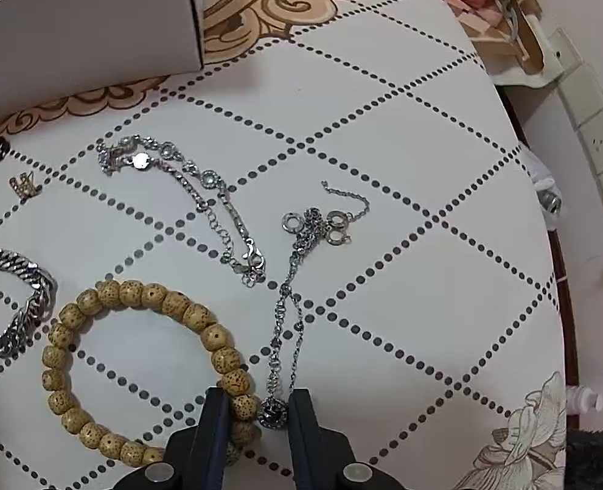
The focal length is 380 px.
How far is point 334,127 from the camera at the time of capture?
0.158m

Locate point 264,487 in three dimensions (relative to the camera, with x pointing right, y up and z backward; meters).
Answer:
(-0.011, -0.085, -0.112)

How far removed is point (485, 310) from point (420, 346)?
0.035 m

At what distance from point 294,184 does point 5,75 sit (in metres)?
0.145

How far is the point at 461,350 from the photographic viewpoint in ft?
0.445

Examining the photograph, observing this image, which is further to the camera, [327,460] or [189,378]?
[189,378]

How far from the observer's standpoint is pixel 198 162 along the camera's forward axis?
145 mm

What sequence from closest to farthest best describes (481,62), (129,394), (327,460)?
(327,460) < (129,394) < (481,62)

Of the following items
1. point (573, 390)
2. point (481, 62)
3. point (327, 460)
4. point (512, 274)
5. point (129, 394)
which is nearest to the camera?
point (327, 460)

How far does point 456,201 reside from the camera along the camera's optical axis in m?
0.155

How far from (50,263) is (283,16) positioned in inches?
6.62

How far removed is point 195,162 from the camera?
0.145 metres

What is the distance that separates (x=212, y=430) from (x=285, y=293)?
0.059 meters

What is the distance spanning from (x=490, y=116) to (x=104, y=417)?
22.6 cm

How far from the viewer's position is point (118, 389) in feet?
0.379

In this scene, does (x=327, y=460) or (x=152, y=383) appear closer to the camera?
(x=327, y=460)

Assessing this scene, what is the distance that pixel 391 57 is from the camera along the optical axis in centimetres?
17.7

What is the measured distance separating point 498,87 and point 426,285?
76.9 cm

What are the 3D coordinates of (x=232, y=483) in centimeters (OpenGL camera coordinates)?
(-2.3, -8.3, -11.1)

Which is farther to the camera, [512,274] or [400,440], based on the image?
[512,274]

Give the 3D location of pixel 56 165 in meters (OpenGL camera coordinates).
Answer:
(-0.106, 0.039, -0.138)

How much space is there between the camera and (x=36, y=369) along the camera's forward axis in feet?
0.369

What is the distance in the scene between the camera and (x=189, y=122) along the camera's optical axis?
0.151 meters
